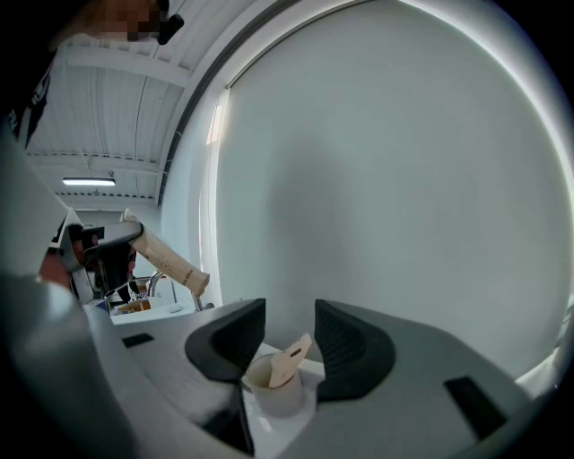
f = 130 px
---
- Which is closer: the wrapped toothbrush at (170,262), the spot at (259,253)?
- The wrapped toothbrush at (170,262).
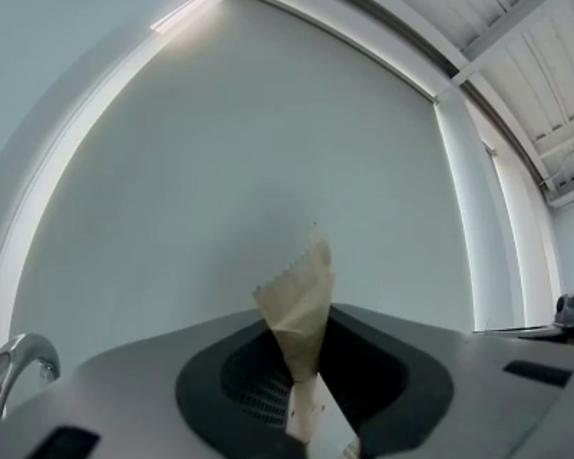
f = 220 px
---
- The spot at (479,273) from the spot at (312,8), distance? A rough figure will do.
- 1688mm.
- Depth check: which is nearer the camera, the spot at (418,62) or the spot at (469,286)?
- The spot at (469,286).
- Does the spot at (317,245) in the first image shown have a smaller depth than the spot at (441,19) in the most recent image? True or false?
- True.
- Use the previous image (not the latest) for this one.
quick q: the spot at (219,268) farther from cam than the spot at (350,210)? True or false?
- True.
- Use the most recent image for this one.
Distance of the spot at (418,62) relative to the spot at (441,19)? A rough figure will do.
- 467mm.
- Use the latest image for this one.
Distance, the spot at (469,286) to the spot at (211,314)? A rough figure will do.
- 1101mm.
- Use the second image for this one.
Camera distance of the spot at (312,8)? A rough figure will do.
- 843mm.
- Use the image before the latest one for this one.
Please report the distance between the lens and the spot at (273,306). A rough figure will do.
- 441mm.
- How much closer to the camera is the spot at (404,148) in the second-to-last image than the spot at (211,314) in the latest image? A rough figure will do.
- 200mm.
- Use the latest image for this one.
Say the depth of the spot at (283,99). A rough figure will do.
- 662mm.
